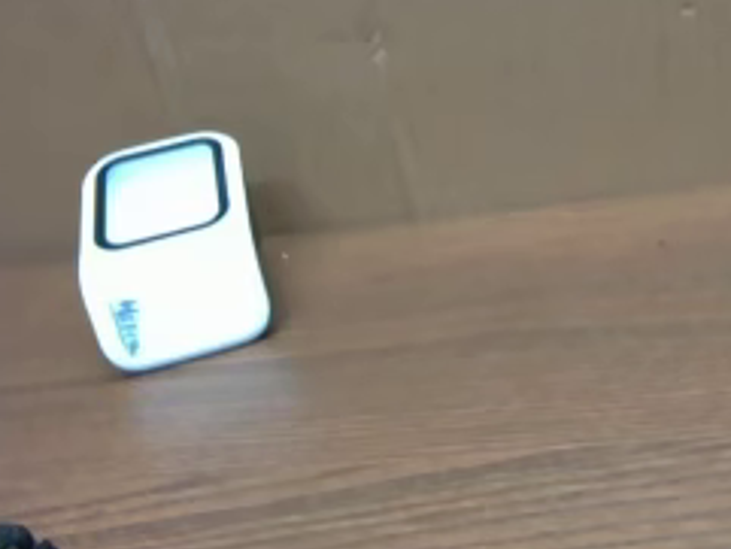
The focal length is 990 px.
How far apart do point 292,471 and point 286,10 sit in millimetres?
307

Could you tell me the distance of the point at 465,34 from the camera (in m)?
0.603

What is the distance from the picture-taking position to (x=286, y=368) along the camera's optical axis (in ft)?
1.745

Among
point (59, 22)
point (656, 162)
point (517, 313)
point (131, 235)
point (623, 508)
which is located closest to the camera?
point (623, 508)

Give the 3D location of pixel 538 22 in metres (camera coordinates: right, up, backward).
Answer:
(0.105, 0.153, -0.586)

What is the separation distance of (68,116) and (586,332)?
401mm

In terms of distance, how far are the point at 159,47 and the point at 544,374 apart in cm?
35.1

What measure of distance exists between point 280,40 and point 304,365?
22.3 centimetres

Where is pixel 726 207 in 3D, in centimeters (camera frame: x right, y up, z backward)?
(21.8, 4.0, -56.9)

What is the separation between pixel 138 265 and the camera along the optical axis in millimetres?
550

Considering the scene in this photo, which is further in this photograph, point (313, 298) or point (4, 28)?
point (4, 28)

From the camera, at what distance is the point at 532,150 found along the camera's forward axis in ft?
2.063

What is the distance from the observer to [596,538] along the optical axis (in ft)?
1.180

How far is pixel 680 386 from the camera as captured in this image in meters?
0.425

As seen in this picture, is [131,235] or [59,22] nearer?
[131,235]

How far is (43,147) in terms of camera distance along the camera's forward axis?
727 mm

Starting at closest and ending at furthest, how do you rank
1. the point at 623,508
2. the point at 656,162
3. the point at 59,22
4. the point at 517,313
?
the point at 623,508, the point at 517,313, the point at 656,162, the point at 59,22

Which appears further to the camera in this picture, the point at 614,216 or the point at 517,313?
the point at 614,216

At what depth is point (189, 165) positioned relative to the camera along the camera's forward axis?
601 millimetres

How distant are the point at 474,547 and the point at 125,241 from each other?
27.8cm

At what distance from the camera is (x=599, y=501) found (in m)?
0.377

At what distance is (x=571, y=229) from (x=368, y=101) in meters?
0.156

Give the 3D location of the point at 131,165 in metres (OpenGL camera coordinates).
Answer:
(-0.131, 0.064, -0.610)
